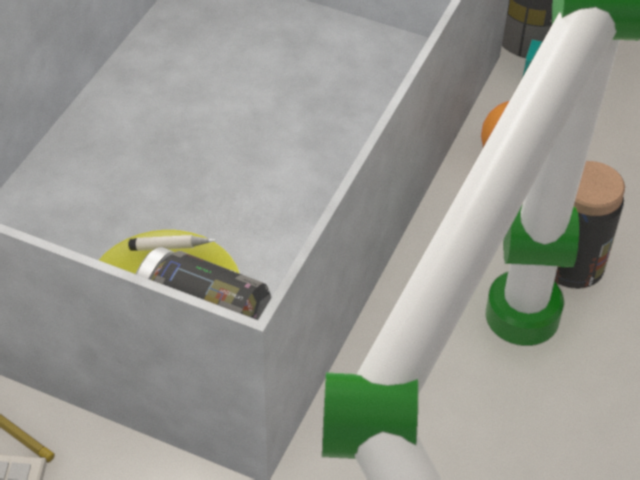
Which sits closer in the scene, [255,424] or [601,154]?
[255,424]

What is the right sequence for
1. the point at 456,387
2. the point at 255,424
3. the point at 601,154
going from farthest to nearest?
1. the point at 601,154
2. the point at 456,387
3. the point at 255,424

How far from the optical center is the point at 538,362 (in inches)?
47.48

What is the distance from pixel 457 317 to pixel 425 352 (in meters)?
0.034

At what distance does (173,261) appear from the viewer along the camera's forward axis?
114.7 cm

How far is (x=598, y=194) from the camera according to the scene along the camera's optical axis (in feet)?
3.862

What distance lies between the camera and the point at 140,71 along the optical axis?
144.7 centimetres

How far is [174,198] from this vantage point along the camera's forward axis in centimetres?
132.6

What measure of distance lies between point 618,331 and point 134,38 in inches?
24.91

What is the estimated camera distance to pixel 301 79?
144.3 cm

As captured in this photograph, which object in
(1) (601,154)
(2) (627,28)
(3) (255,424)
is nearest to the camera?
(2) (627,28)

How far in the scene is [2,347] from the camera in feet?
3.763

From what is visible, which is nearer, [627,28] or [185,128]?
[627,28]

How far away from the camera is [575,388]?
1188 millimetres

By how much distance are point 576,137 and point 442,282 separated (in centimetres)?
23.5

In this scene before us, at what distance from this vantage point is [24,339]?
44.04 inches

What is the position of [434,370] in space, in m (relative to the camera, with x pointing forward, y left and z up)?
(1.198, -0.104, -0.119)

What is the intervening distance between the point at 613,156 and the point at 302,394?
463 mm

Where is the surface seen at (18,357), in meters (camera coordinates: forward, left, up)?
(1.147, 0.263, -0.103)

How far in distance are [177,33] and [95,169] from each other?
0.734 feet

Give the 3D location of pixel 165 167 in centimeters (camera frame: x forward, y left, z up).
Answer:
(135.4, 15.9, 7.5)

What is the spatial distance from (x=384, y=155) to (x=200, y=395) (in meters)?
0.256

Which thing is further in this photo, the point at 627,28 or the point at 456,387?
the point at 456,387
